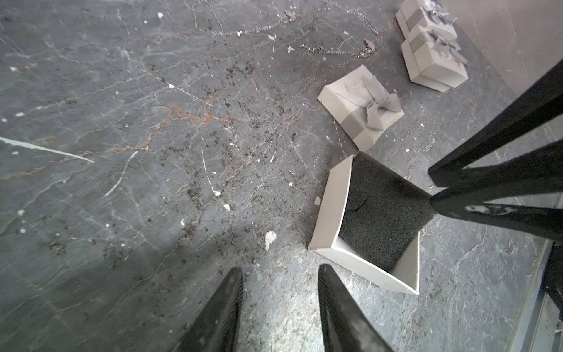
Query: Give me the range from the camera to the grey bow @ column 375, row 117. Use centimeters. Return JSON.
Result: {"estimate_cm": 19.5}
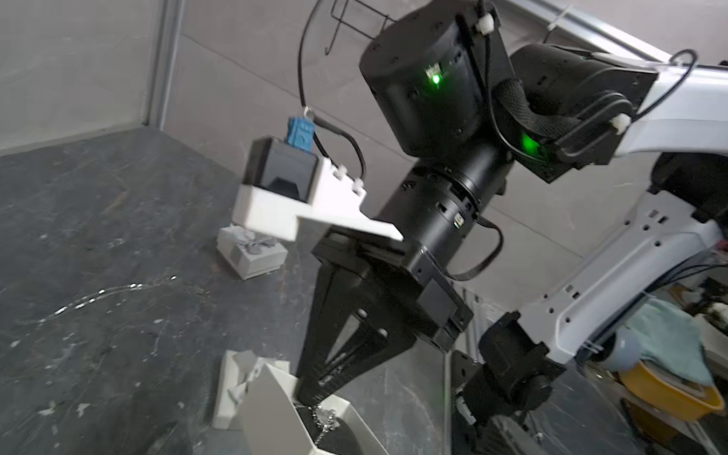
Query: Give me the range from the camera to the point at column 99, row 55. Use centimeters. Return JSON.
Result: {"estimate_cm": 60.9}
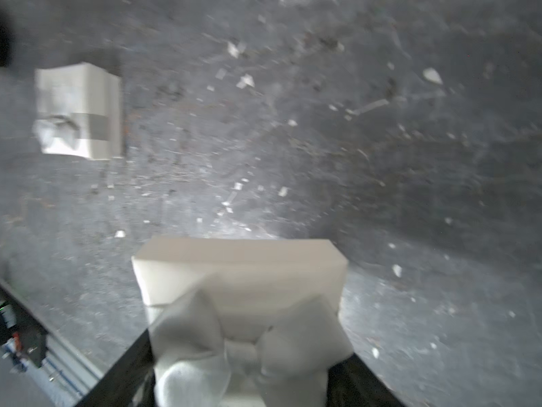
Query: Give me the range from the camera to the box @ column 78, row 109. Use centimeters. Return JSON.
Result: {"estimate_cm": 17.5}
